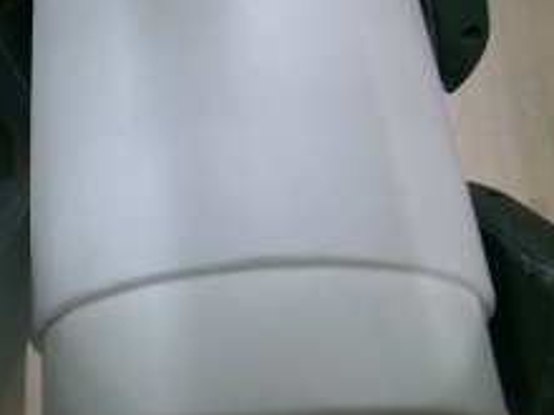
1. Can you estimate how far the cup at (235, 101) is from the point at (381, 54) (meters)?
0.021 meters
2. Q: distance between the point at (527, 381) and the point at (220, 277) (meters)?
0.043 meters
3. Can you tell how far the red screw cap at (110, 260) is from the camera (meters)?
not in frame
